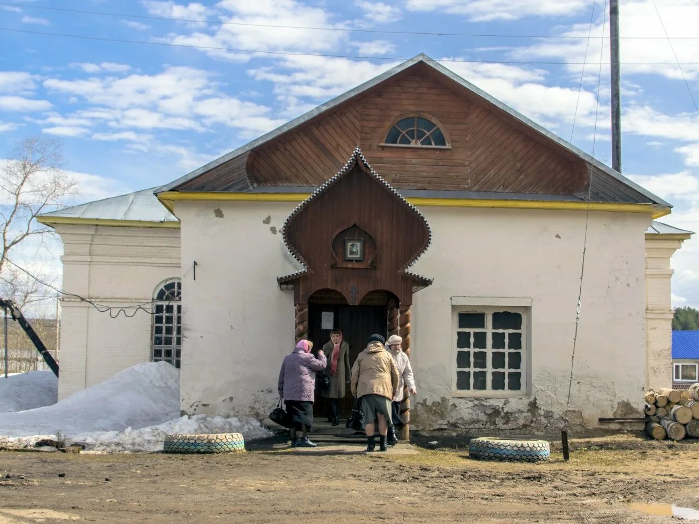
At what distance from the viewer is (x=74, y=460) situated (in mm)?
10406

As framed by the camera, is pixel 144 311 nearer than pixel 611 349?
No

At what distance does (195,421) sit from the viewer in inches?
515

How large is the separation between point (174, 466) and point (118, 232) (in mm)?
10238

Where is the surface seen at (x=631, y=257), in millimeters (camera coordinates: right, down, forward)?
(4802, -69, 14191)

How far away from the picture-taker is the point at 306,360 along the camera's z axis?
37.7 ft

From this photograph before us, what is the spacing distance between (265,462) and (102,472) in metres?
1.94

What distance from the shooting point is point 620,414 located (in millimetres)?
14049

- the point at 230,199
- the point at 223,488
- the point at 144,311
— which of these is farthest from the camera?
the point at 144,311

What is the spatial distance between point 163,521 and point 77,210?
1393cm

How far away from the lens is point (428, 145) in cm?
1453

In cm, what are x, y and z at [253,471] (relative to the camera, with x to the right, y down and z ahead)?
(-106, 233, 936)

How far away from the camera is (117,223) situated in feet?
61.8

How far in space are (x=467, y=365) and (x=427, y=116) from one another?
4.34 metres

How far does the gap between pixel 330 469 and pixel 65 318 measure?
36.4ft

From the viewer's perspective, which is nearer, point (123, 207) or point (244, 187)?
point (244, 187)

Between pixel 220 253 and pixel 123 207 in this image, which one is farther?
pixel 123 207

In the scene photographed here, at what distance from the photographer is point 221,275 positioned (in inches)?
542

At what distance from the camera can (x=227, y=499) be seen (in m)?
7.62

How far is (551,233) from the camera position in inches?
558

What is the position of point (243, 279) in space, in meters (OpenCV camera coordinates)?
(-1.74, 0.28, 13.79)

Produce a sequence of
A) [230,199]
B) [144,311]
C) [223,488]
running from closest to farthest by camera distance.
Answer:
1. [223,488]
2. [230,199]
3. [144,311]

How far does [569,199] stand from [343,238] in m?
4.24
